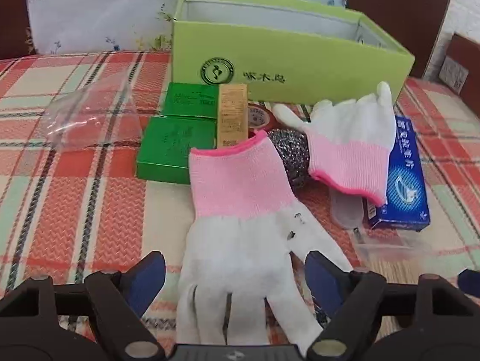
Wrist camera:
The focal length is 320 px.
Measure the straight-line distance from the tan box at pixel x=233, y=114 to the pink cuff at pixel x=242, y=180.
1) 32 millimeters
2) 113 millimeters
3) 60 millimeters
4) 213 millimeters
3
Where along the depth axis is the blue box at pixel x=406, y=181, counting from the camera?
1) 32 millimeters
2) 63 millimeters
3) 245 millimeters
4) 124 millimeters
3
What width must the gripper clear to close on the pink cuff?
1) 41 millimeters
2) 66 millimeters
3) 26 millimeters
2
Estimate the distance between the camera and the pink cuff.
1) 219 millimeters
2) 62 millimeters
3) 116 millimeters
1
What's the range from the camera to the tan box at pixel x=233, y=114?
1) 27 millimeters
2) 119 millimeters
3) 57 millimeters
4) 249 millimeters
4
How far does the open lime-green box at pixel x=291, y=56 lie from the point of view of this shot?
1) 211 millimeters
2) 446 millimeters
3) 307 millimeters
3
